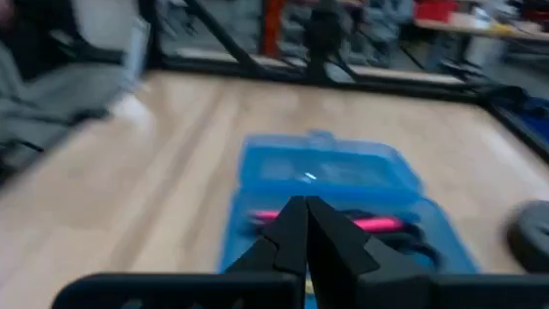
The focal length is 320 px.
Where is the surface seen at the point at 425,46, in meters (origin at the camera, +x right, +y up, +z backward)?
(1.102, 0.784, -2.332)

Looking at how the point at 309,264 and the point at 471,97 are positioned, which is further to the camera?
the point at 471,97

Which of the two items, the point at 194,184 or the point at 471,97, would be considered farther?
the point at 471,97

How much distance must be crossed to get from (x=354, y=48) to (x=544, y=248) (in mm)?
2041

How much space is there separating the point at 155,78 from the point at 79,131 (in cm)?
22.8

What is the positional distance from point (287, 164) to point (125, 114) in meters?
0.28

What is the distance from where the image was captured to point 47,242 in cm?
29.9

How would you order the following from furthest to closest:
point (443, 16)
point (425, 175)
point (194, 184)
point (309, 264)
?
point (443, 16)
point (425, 175)
point (194, 184)
point (309, 264)

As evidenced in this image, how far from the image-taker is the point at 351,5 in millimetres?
2020

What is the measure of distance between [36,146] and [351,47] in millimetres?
2051

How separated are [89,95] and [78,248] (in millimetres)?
371

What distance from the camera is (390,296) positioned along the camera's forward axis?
4.5cm

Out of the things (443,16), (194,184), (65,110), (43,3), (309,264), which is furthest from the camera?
(443,16)

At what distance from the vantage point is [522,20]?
2144 mm

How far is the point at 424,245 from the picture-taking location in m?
0.30

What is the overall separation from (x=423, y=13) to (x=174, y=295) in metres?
2.33

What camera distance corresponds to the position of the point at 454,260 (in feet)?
0.93

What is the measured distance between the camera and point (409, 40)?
225.3 cm

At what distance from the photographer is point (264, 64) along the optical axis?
2.342 ft

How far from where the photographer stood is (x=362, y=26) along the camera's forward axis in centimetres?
207.0

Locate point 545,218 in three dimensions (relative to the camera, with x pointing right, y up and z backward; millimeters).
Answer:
(288, -68, -341)

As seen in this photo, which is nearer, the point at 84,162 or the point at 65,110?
the point at 84,162

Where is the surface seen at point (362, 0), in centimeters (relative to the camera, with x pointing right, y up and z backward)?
(54.5, 95.5, -198.8)
